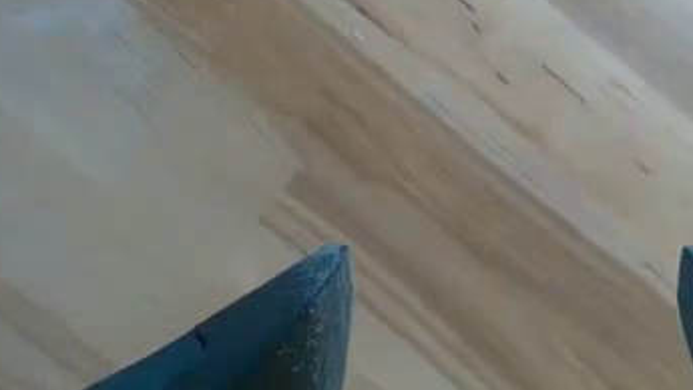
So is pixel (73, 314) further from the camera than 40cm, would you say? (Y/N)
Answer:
N.
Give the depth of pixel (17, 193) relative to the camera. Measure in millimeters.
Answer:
194mm.
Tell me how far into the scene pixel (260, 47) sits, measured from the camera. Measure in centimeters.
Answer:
20.4cm.
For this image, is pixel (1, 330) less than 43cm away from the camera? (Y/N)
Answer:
Y.
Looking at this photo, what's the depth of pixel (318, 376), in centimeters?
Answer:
9.2cm.
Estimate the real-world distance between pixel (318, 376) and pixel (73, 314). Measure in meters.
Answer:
0.122m.
